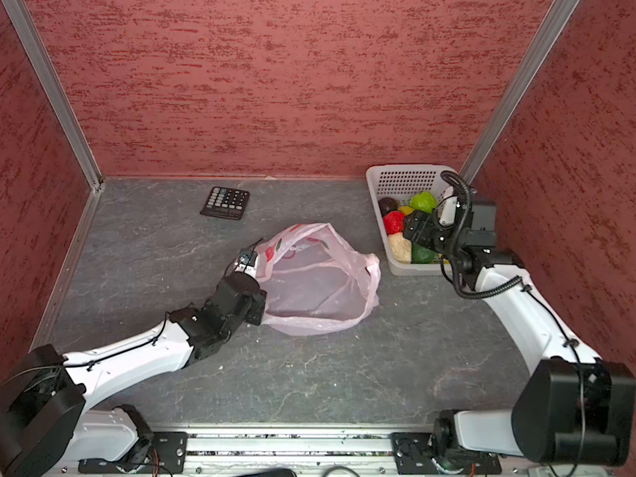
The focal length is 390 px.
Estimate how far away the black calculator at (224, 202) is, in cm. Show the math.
Opposite edges: (204, 199), (245, 205)
Actual span ≈ 12.6 cm
Span in pixels = √((245 − 204)² + (205 − 199)²) = 41 px
Distance from the camera = focal length × actual span ÷ span in pixels = 390 × 12.6 ÷ 41 = 119.9 cm
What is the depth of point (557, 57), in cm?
89.7
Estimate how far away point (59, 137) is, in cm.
107.9
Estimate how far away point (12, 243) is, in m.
0.86
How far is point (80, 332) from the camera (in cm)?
91.8
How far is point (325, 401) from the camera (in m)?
0.82
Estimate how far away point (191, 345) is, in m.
0.58
